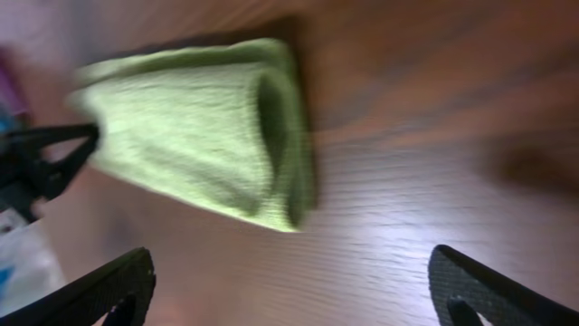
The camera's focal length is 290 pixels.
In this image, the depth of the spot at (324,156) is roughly 5.8 in.
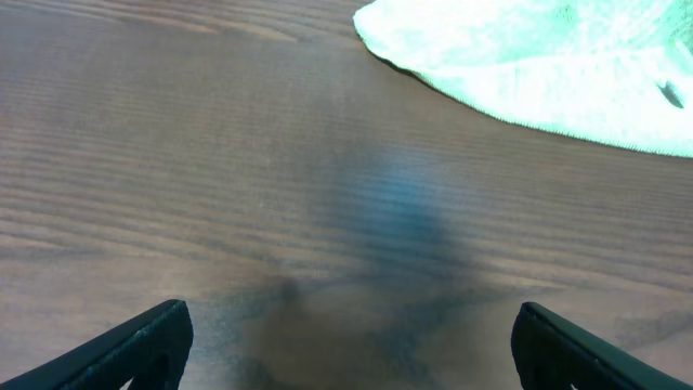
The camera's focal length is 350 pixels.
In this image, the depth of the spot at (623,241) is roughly 8.3 in.
